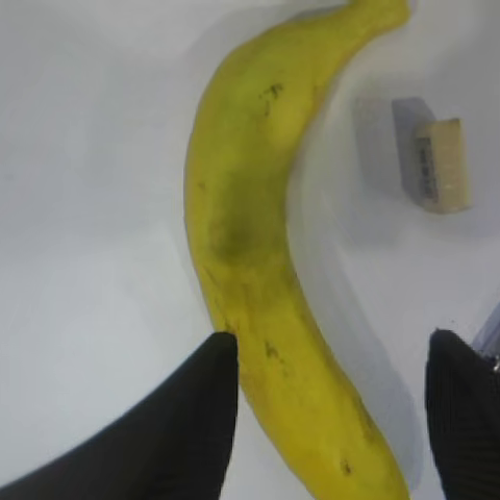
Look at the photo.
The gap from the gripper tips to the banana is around 0.086m.
